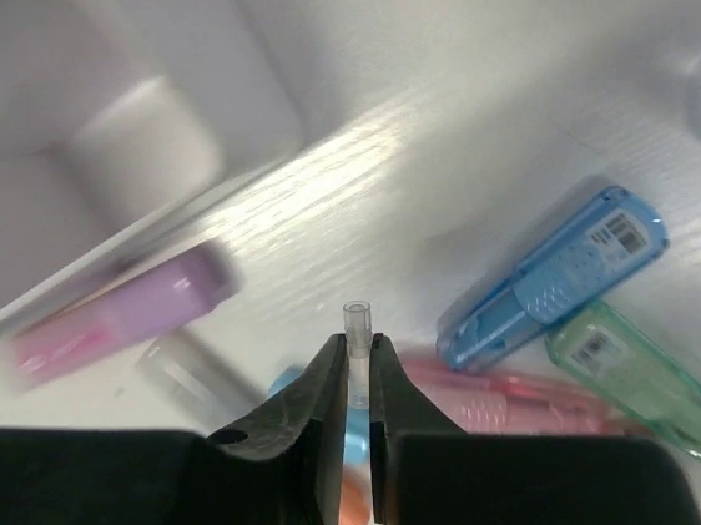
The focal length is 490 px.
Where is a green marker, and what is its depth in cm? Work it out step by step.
Position in the image: (650, 383)
Opposite edges: (632, 417), (674, 358)
Apparent span = √((674 − 632)² + (417 − 358)²) = 72 px
Physical span ≈ 2.5 cm
Distance from the camera = focal length × physical span ÷ apparent span = 490 × 2.5 ÷ 72 = 17.0 cm
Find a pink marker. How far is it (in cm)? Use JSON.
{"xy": [117, 321], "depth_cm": 18.6}
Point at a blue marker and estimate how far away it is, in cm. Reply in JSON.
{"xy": [556, 277], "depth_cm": 15.8}
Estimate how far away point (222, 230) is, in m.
0.184
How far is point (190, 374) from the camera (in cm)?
19.6
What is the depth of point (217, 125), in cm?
10.1
